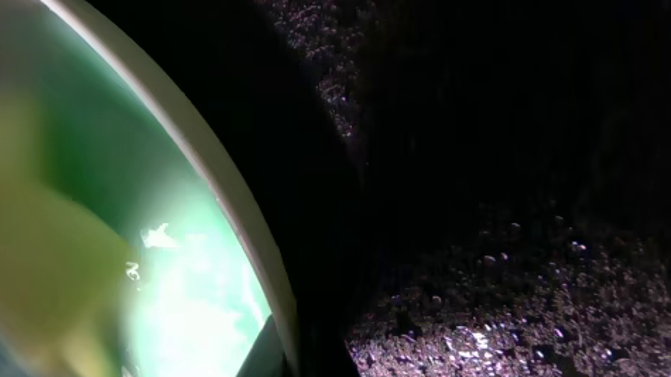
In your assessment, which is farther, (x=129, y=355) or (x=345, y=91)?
(x=129, y=355)

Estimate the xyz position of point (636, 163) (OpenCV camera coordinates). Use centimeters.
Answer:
(4.6, -0.4, 7.5)

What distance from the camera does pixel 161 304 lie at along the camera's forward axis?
0.108m

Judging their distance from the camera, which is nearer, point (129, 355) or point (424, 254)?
point (424, 254)

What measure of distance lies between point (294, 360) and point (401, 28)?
59mm

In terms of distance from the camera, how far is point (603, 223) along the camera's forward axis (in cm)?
8.0

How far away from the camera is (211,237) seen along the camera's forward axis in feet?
0.320

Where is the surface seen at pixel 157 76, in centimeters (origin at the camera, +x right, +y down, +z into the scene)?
(-3.5, -2.2, 8.7)

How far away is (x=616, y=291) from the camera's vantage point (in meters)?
0.084

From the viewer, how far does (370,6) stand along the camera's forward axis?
0.076 metres

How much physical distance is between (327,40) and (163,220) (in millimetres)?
55

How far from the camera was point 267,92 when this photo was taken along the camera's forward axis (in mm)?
86

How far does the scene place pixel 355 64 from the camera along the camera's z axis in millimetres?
80

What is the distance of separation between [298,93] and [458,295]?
5.0 cm

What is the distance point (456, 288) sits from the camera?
0.091 m

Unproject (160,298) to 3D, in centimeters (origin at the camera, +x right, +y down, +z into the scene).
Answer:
(-4.2, 2.7, 10.7)

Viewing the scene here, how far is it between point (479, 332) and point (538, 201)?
0.098ft

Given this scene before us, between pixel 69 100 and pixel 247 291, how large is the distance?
58 mm

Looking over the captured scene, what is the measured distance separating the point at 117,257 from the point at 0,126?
0.141 feet

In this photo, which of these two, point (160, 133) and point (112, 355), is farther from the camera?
point (112, 355)

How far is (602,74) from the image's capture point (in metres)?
0.072
